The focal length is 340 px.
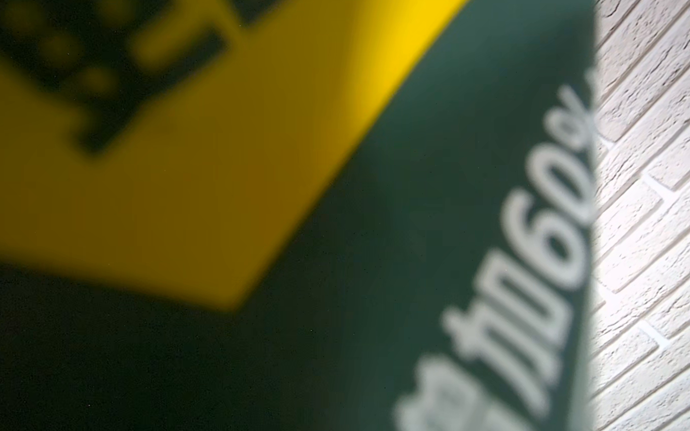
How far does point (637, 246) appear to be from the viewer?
1.320 feet

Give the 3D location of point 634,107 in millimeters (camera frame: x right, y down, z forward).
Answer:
(352, -122, 381)

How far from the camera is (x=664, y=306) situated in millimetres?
402

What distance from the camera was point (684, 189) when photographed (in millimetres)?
373

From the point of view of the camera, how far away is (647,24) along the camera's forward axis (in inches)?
14.27

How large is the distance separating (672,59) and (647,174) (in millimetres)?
124

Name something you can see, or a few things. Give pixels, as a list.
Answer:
- blurred pouch (276, 186)

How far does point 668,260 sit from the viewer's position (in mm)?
391

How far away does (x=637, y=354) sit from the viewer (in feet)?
1.396

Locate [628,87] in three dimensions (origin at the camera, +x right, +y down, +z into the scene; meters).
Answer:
(0.343, -0.144, 0.380)

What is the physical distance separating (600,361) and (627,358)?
0.033 meters

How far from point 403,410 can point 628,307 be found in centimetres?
53.2

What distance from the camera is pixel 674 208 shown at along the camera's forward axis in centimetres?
38.0

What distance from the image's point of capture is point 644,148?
38.3 cm

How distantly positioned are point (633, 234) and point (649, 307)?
9.7 centimetres
